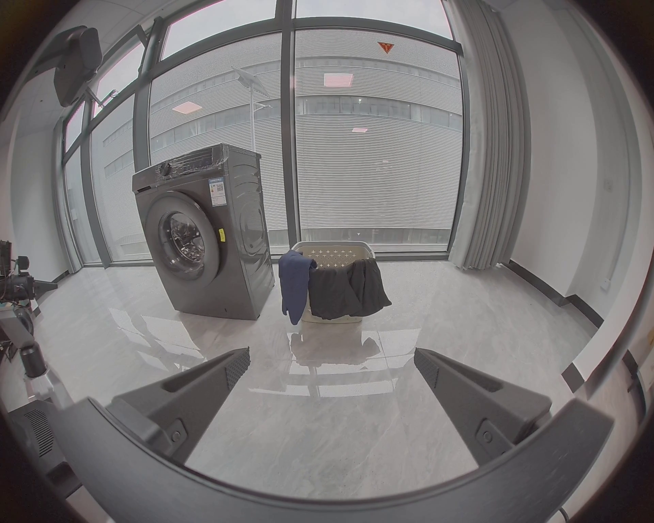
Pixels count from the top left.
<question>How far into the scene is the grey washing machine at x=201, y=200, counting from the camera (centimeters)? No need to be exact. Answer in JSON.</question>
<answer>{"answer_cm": 60}</answer>
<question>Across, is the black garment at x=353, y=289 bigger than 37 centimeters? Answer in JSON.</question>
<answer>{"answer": false}</answer>
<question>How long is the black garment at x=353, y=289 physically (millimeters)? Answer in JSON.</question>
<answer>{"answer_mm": 312}</answer>
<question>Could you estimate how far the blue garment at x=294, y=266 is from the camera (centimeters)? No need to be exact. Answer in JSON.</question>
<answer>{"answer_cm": 69}</answer>
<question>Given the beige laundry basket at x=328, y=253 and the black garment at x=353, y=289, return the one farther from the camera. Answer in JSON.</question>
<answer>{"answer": "beige laundry basket"}</answer>
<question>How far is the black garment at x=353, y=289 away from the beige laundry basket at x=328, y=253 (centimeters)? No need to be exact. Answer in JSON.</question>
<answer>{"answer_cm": 31}</answer>
